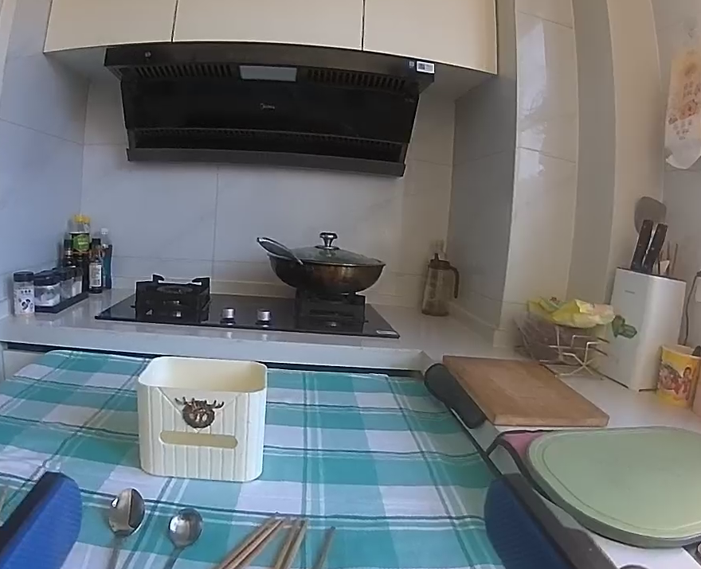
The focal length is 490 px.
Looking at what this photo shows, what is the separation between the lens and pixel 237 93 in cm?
133.4

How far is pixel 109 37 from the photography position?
1.086m

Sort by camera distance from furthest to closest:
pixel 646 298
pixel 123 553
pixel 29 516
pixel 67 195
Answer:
1. pixel 67 195
2. pixel 646 298
3. pixel 123 553
4. pixel 29 516

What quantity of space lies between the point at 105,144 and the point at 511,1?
1.351m

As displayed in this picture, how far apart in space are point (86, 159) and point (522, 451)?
1569mm

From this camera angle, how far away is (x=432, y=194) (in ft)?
5.446

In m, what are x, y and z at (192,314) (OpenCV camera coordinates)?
(-0.406, 0.076, 1.214)

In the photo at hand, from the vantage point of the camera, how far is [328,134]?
1.450 meters

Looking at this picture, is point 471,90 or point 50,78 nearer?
point 50,78

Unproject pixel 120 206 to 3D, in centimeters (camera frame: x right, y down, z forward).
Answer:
(-76.4, -27.8, 150.9)

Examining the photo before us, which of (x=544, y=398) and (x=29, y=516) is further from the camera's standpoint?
(x=544, y=398)

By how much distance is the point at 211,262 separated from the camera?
5.191 ft

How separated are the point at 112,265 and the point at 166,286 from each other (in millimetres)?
360

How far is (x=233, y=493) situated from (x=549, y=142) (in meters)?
1.110

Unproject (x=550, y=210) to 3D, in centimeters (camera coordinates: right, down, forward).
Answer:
(52.2, -19.8, 119.4)

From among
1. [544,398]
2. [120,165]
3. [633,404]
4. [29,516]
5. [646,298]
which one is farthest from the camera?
[120,165]

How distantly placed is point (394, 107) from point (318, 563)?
1.280 metres

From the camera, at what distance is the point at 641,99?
1009mm

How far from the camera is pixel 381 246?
165.9cm

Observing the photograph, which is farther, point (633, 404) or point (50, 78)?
point (50, 78)

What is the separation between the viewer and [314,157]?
4.916ft

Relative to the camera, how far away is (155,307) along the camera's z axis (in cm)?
122.7

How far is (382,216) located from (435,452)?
105.2cm
